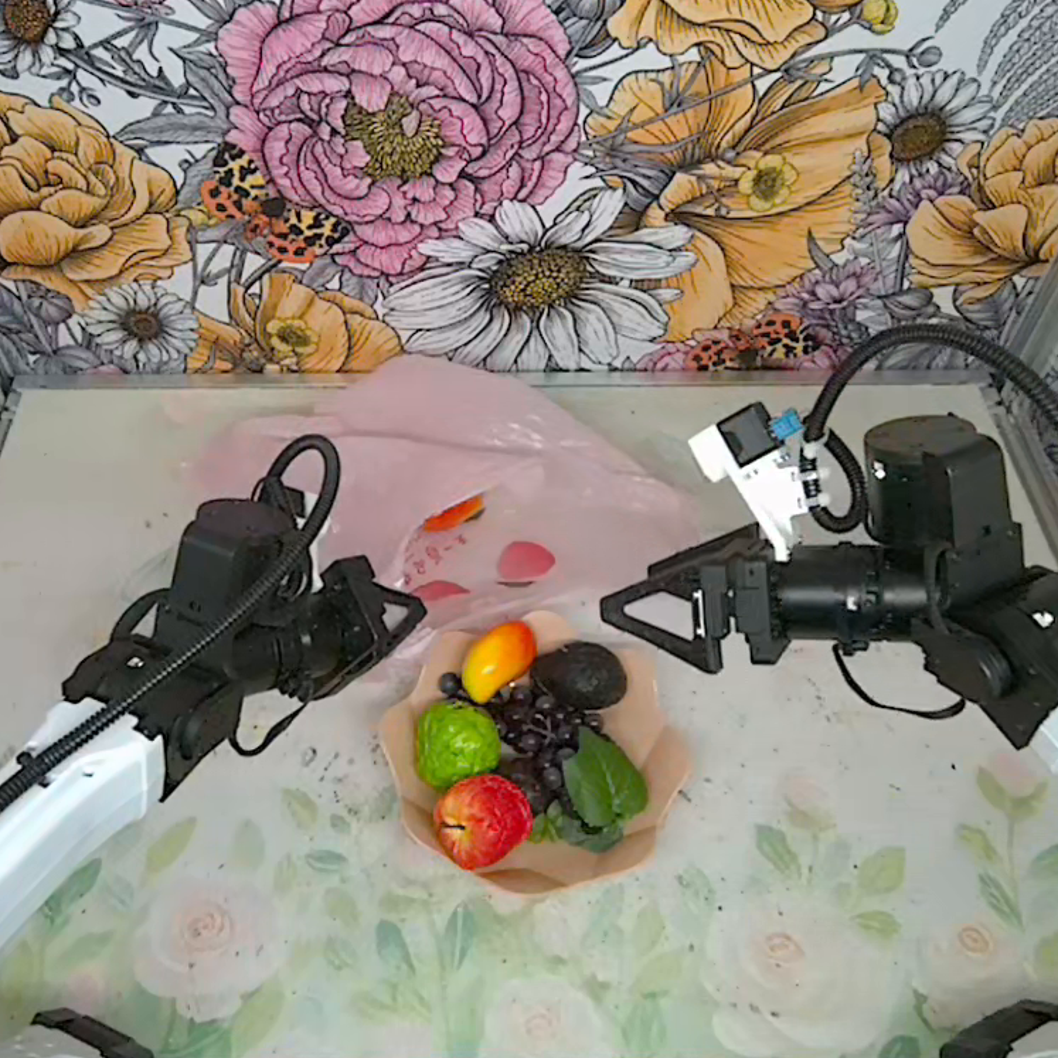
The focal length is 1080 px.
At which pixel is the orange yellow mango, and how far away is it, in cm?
(499, 656), 92.0 cm
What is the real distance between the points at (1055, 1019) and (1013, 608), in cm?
32.3
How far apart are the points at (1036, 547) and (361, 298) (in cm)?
76.2
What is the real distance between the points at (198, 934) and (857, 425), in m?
0.873
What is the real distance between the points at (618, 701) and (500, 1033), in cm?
27.5
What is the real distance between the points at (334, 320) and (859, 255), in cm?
58.3
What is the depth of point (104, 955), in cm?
84.0
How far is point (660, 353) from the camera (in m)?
1.278
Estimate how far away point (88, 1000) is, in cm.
81.5
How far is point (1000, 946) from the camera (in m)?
0.841
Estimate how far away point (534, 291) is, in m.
1.197
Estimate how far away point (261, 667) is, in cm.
67.4
